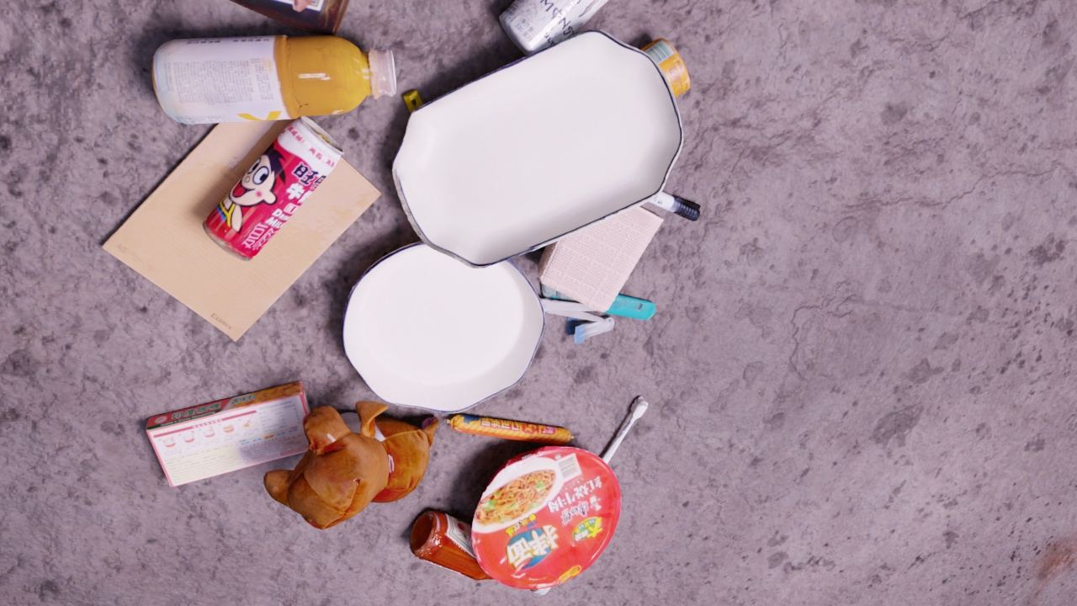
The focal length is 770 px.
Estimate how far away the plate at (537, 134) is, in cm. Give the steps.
Opposite edges: (403, 213), (675, 95)
True size ≈ 27.2 cm
Apparent size = √((675 - 403)² + (213 - 95)²) = 296 px
Depth = focal length · true size / apparent size = 770 · 27.2 / 296 = 70.8 cm
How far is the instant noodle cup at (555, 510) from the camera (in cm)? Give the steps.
Opposite edges: (472, 517), (619, 517)
True size ≈ 18.0 cm
Apparent size = 619 - 472 = 147 px
Depth = focal length · true size / apparent size = 770 · 18.0 / 147 = 94.3 cm
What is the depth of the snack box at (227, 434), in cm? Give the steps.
Opposite edges: (153, 449), (309, 410)
True size ≈ 17.0 cm
Apparent size = √((309 - 153)² + (449 - 410)²) = 161 px
Depth = focal length · true size / apparent size = 770 · 17.0 / 161 = 81.3 cm
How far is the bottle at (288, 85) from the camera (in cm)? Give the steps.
Opposite edges: (152, 83), (395, 74)
True size ≈ 20.3 cm
Apparent size = √((395 - 152)² + (83 - 74)²) = 243 px
Depth = focal length · true size / apparent size = 770 · 20.3 / 243 = 64.3 cm
